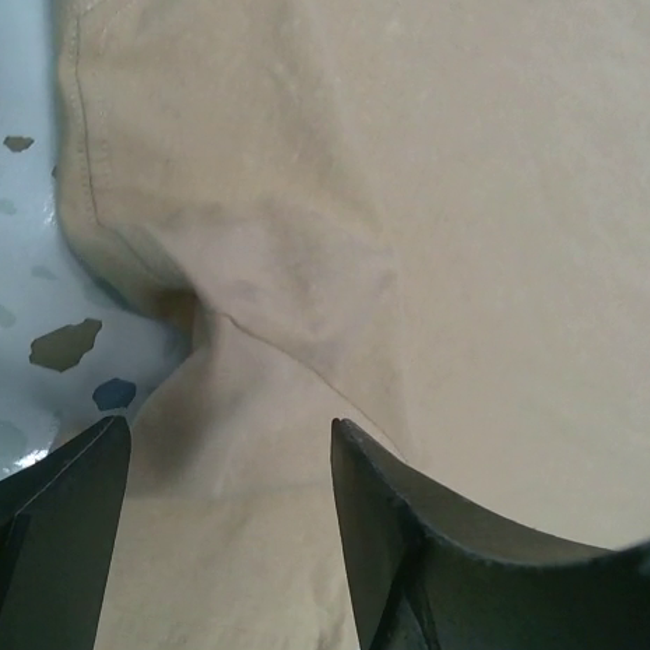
Operator: How far does the hand have to reach forward to get level with the tan t-shirt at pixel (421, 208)? (in inches) Number only.
Robot: 5.4
Operator: Estimate the left/right move needed to align the gripper with the tan t-shirt. (in inches)
Robot: 3.4 to the right
